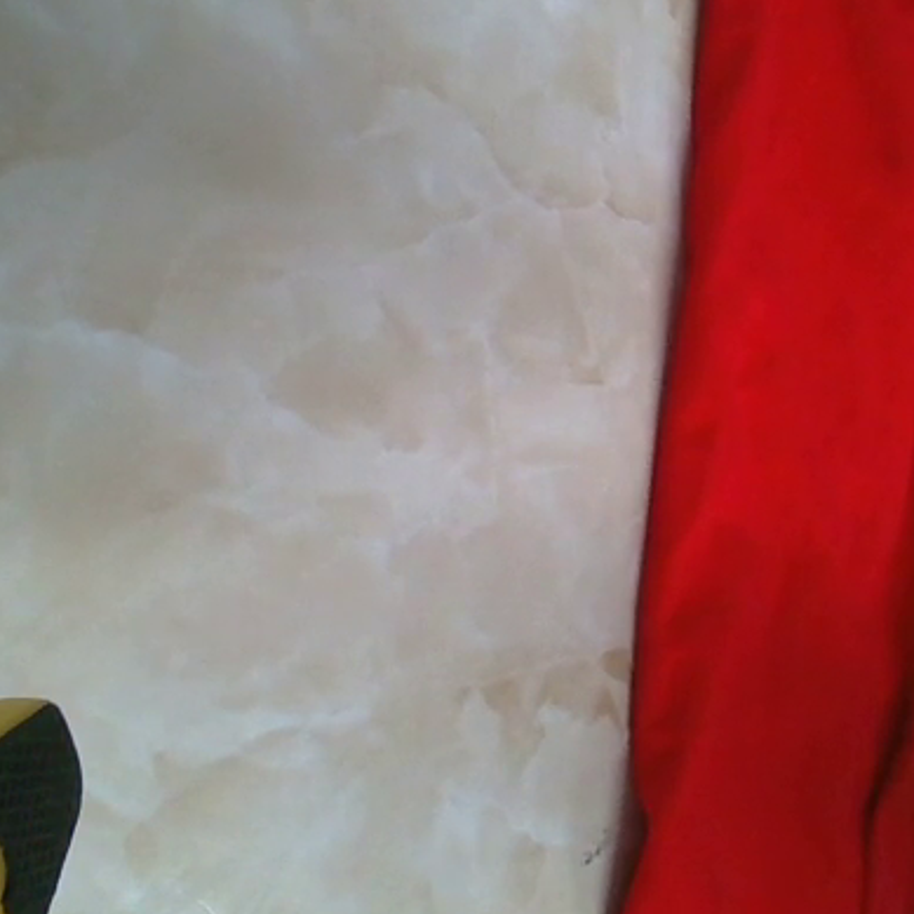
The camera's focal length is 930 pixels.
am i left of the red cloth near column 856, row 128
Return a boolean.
true
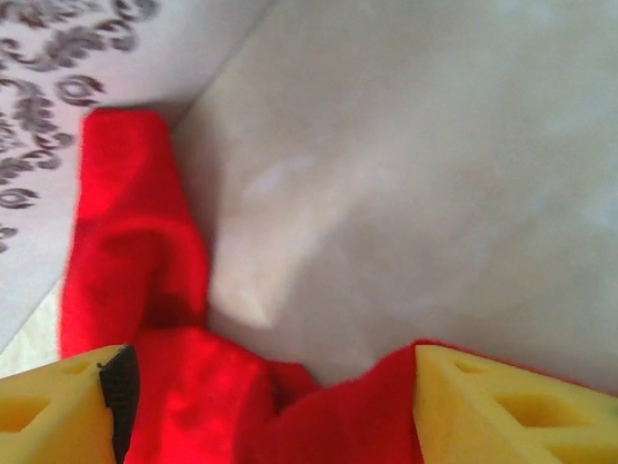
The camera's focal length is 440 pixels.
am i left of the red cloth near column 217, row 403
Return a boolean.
false
